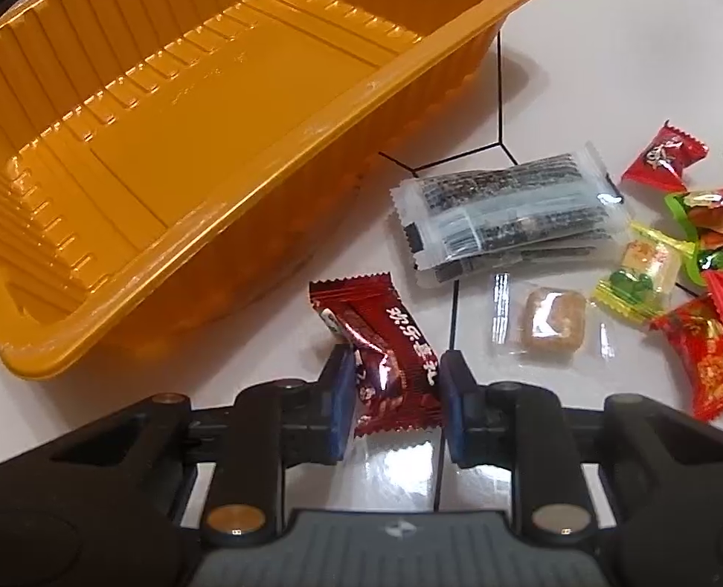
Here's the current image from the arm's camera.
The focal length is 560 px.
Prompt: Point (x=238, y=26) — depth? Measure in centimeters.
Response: 30.1

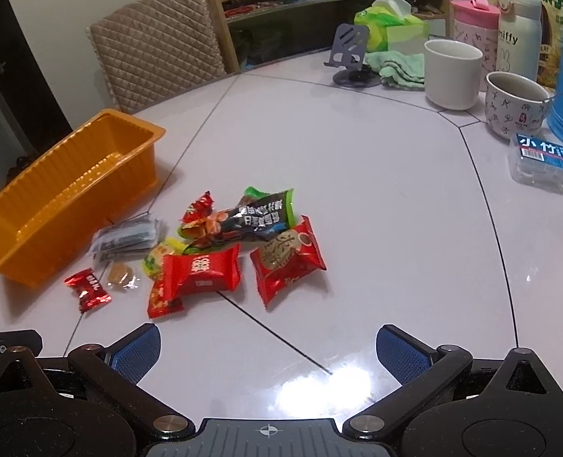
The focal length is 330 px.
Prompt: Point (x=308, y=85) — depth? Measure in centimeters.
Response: 52.2

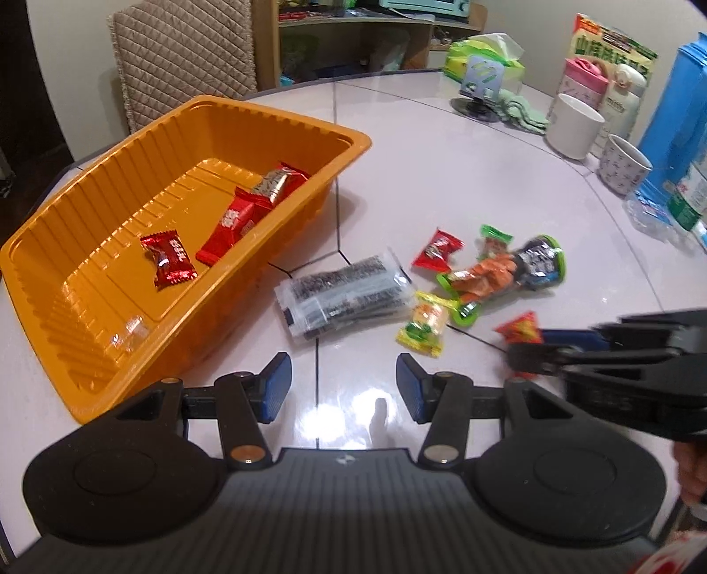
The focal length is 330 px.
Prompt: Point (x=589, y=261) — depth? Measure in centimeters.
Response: 27.7

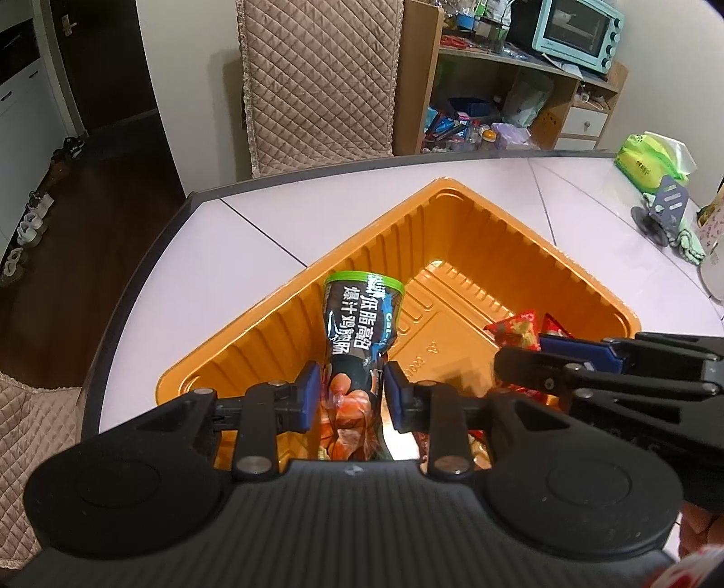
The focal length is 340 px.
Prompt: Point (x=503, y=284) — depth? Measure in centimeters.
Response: 27.0

